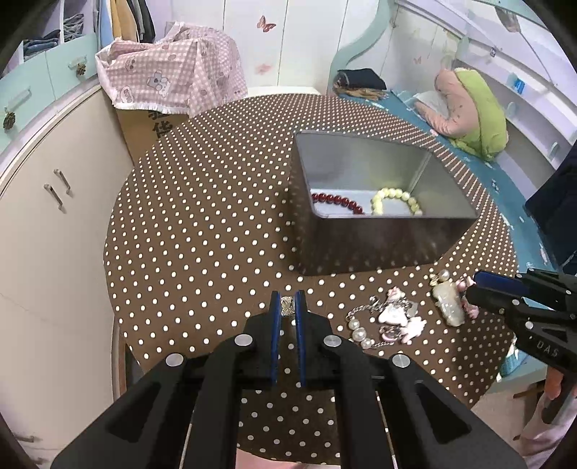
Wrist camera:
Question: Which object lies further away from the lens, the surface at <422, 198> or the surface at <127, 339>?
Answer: surface at <422, 198>

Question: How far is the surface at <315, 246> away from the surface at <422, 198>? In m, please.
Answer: 0.155

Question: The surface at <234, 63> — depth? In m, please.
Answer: 1.003

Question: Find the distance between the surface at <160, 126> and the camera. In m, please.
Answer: 0.792

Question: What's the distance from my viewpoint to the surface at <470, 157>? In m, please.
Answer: 1.020

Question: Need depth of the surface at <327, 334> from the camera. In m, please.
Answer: 0.086

